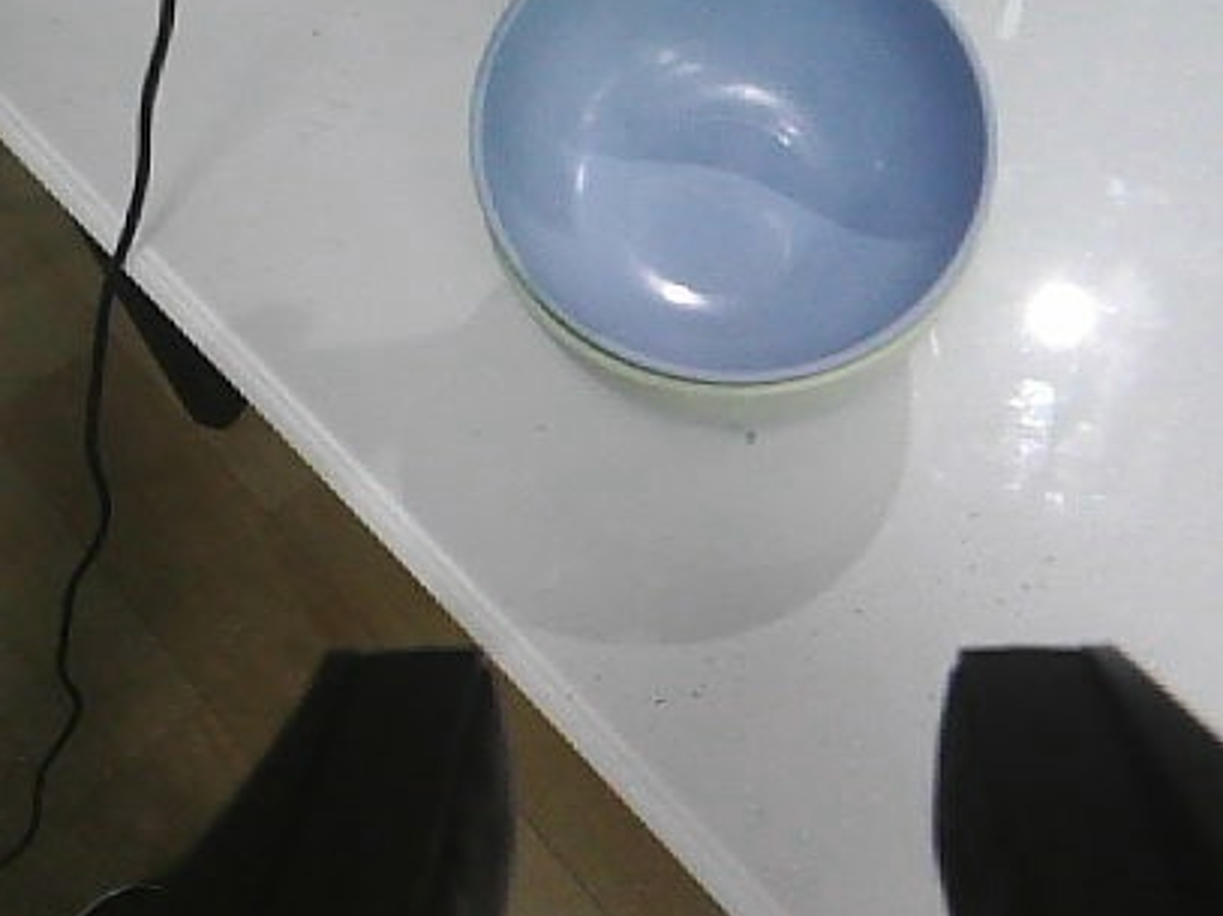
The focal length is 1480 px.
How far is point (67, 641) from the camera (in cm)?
120.9
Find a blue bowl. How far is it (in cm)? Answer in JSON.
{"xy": [734, 118], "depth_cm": 44.2}
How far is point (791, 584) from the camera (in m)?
0.396
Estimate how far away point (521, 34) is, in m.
0.389
